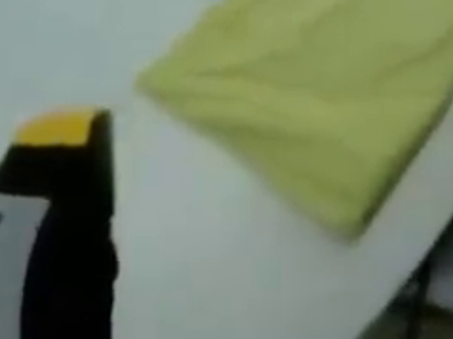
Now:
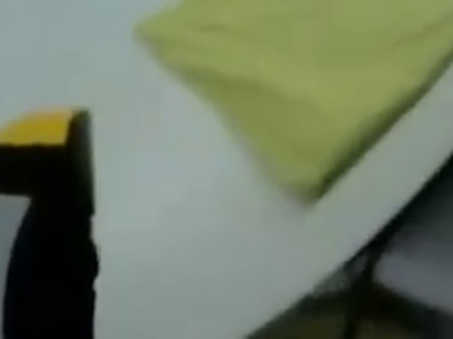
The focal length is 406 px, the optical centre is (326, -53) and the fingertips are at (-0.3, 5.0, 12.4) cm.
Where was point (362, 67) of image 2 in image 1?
[380, 94]
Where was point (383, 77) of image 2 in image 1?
[402, 101]
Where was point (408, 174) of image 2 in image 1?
[442, 197]
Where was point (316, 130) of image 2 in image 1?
[347, 166]
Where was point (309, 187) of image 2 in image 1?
[349, 225]
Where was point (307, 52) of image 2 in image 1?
[322, 85]
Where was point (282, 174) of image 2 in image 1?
[319, 216]
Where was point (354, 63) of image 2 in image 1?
[372, 91]
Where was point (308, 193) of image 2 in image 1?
[349, 230]
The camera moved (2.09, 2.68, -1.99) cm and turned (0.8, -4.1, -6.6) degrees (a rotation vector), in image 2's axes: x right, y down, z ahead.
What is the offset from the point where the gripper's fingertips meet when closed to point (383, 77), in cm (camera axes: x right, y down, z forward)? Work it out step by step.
Same point in image 1: (402, 101)
Lens distortion: too large to triangulate
Depth by eye ≈ 30.5 cm
Right of the camera ≈ 4.5 cm
Down from the camera ≈ 10.2 cm
From the fingertips = (right, down, depth) - fingertips = (4.5, 10.2, 30.5) - (-0.3, 5.0, 12.4) = (4.8, 5.2, 18.1) cm
Between the fingers? no
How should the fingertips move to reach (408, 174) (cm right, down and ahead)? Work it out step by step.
Same point in image 1: (442, 197)
Lens distortion: too large to triangulate
Depth by eye ≈ 25.0 cm
Right of the camera ≈ 5.8 cm
Down from the camera ≈ 16.0 cm
From the fingertips = (right, down, depth) - fingertips = (5.8, 16.0, 25.0) - (-0.3, 5.0, 12.4) = (6.1, 11.0, 12.6) cm
Between the fingers? no
